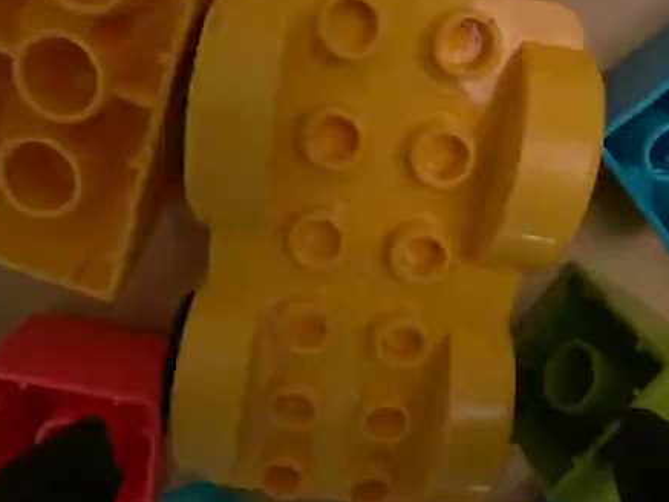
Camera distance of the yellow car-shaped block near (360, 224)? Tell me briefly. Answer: Its depth is about 3.5 inches.
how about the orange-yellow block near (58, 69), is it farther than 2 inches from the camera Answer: Yes.
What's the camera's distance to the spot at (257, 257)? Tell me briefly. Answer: 3.7 inches or so.
